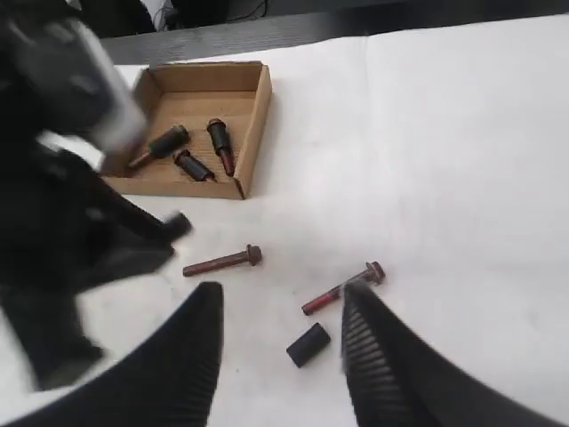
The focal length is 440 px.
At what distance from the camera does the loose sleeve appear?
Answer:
343 mm
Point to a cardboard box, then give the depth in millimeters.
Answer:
(256, 120), 451 mm
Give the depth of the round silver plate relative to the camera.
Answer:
not found
